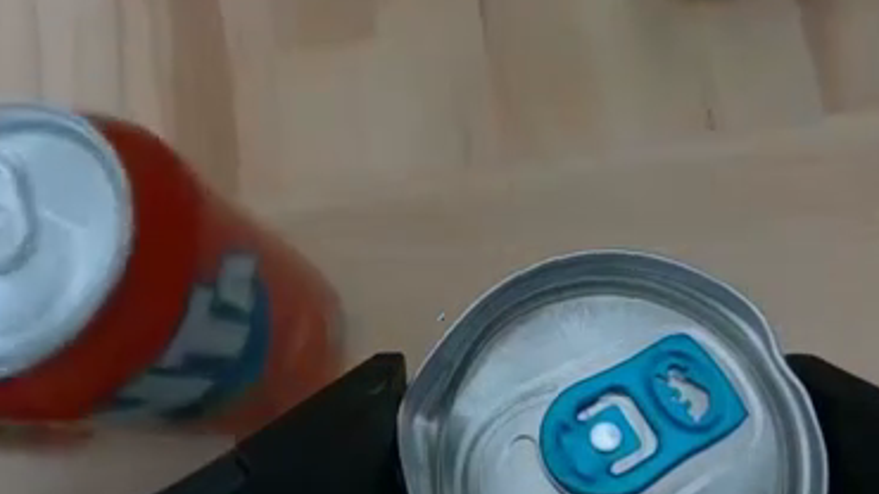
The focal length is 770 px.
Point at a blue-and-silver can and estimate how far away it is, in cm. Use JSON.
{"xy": [611, 454], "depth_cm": 8.9}
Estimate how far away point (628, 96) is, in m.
0.32
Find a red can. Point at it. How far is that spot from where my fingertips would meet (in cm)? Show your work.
Where the fingertips would meet: at (596, 395), depth ≈ 11.0 cm
Red can: at (70, 286), depth ≈ 13.9 cm
Forward = object depth - fingertip depth = 13.9 - 11.0 = 2.9 cm
Right of the fingertips ≈ -9.3 cm
Down from the fingertips ≈ -1.4 cm
Straight-line distance = √(forward² + right² + down²) = √(2.9² + (-9.3)² + (-1.4)²) = 9.8 cm
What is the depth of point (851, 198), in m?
0.26
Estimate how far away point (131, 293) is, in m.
0.14
